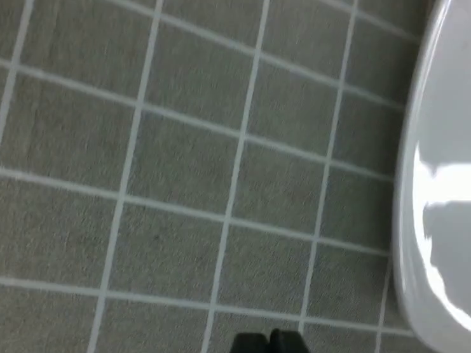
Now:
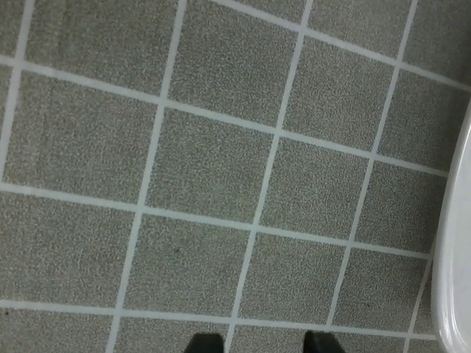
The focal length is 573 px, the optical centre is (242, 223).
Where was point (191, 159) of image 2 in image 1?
[165, 155]
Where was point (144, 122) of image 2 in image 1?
[124, 121]
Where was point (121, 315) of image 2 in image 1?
[106, 296]
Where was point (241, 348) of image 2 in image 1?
[221, 334]
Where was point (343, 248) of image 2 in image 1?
[310, 242]
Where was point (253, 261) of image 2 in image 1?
[226, 252]
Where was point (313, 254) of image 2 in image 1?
[282, 248]
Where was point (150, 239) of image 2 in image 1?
[131, 225]
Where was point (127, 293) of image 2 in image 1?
[111, 275]
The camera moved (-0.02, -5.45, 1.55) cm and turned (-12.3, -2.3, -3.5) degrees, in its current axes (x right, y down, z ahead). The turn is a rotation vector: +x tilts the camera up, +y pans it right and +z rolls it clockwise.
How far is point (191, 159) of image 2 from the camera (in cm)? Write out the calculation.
In image 1: (165, 155)
Lens distortion: small
Without the rotation = (165, 155) rotated by (12.3, 2.3, 3.5) degrees = (193, 21)
Shift in y = 21 − 159 = -138 px
Pixels from centre = 21 − 223 = -202 px
Depth = (focal length × move down − pixels from centre × move ahead) ÷ shift = (573 × (-5.45) − (-202) × 1.55) ÷ (-138) = (-3122.85 − (-313.1)) ÷ (-138) = -2809.75 ÷ (-138) = 20.4 cm
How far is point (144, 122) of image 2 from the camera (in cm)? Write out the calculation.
In image 1: (124, 121)
Lens distortion: small
Without the rotation = (124, 121) rotated by (12.3, 2.3, 3.5) degrees = (152, -19)
Shift in y = -19 − 122 = -141 px
Pixels from centre = -19 − 223 = -242 px
Depth = (focal length × move down − pixels from centre × move ahead) ÷ shift = (573 × (-5.45) − (-242) × 1.55) ÷ (-141) = (-3122.85 − (-375.1)) ÷ (-141) = -2747.75 ÷ (-141) = 19.5 cm
